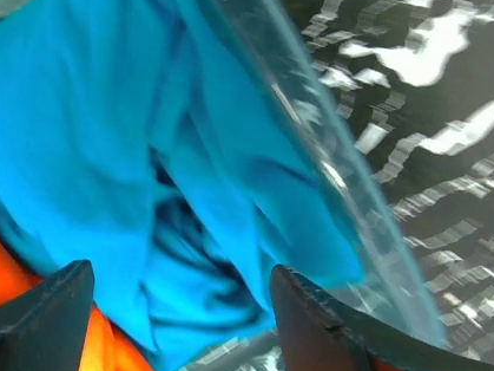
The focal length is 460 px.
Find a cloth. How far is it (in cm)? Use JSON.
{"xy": [111, 140], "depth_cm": 15.2}
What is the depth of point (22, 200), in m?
0.169
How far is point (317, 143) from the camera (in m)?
0.235
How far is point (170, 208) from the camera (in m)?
0.200
